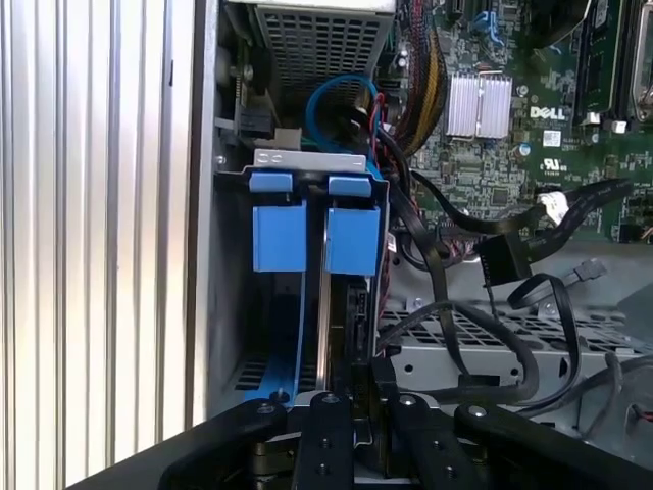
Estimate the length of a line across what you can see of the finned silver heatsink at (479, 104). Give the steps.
Physical span ~ 4.3 cm
Edges: (477, 136), (482, 74)
Span in the image = sqrt((482 - 477)**2 + (136 - 74)**2) = 62 px
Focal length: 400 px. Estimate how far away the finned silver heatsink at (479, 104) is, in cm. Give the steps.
Distance = focal length * physical span / span in the image = 400 * 4.3 / 62 = 27.7 cm
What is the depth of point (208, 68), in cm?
14.3
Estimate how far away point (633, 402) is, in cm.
19.0
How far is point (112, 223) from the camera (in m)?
0.312
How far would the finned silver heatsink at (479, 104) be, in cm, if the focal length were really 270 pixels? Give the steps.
Distance = focal length * physical span / span in the image = 270 * 4.3 / 62 = 18.7 cm
